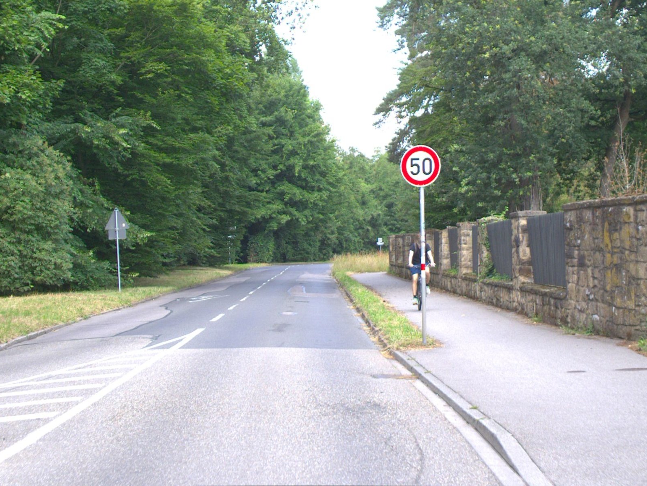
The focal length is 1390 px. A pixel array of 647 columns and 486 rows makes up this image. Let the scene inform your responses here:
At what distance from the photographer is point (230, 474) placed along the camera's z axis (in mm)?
8634

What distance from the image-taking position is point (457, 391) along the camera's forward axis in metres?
13.5

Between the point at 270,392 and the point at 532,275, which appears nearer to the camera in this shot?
the point at 270,392

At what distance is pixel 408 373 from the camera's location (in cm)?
1643

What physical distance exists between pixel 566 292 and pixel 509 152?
23.1 m

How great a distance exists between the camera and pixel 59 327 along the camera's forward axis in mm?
28349

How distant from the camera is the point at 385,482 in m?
8.40

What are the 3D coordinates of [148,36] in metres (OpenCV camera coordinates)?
(-6.83, -8.00, 53.94)

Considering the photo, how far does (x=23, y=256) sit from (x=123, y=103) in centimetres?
1532

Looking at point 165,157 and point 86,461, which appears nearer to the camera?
point 86,461

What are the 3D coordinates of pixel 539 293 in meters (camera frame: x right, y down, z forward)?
(4.13, 0.95, 26.57)

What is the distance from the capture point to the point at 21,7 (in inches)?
1632

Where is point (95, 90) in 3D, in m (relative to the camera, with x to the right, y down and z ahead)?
(-9.23, -6.13, 55.86)

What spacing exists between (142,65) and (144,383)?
47817mm

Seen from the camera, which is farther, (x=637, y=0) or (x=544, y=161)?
(x=637, y=0)

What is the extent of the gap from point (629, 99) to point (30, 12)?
2493 cm

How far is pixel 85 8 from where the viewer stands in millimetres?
48339

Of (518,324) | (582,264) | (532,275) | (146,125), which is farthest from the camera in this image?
(146,125)

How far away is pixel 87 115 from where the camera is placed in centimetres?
5221

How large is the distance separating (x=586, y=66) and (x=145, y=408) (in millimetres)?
34754

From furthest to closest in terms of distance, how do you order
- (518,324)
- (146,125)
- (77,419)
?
(146,125) → (518,324) → (77,419)

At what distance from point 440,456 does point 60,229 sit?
34.0 metres

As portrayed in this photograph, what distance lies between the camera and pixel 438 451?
9710 mm
